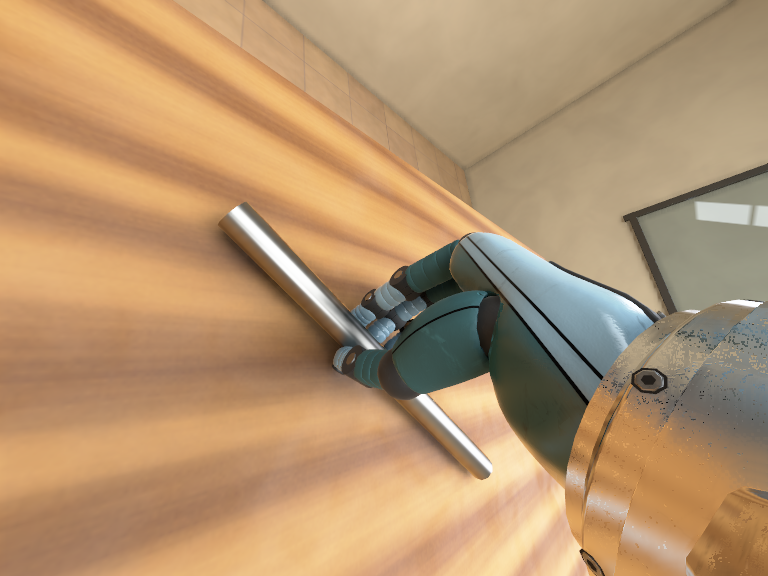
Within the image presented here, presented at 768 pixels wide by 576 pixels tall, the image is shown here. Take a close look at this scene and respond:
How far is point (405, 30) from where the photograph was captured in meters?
1.552

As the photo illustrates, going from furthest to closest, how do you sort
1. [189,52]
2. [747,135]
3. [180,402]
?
[747,135] > [189,52] > [180,402]

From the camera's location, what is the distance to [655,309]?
161.9cm

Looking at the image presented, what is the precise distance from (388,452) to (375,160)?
0.208m

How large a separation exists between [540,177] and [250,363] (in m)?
2.567

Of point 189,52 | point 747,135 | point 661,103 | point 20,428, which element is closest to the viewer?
point 20,428

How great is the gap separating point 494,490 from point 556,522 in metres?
0.120

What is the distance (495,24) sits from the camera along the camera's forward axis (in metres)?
1.569

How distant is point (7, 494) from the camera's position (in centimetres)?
7.0

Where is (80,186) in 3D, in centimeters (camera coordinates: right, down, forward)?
(-10.4, -3.5, 9.7)

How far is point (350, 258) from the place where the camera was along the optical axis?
17.9 cm

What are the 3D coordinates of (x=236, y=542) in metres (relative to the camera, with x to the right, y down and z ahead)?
(-0.051, 0.089, 0.099)

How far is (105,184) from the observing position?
102 millimetres

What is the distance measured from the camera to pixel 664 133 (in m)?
1.703

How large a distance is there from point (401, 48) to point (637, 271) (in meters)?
1.908

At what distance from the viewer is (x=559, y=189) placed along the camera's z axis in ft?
6.791

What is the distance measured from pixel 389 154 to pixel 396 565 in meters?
0.277

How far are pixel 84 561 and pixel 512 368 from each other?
122mm

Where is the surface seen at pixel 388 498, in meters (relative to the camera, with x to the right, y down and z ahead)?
(0.002, 0.109, 0.147)

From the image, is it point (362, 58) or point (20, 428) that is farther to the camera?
point (362, 58)

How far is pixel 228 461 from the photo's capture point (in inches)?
4.09

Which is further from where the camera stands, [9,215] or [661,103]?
[661,103]

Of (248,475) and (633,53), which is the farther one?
(633,53)
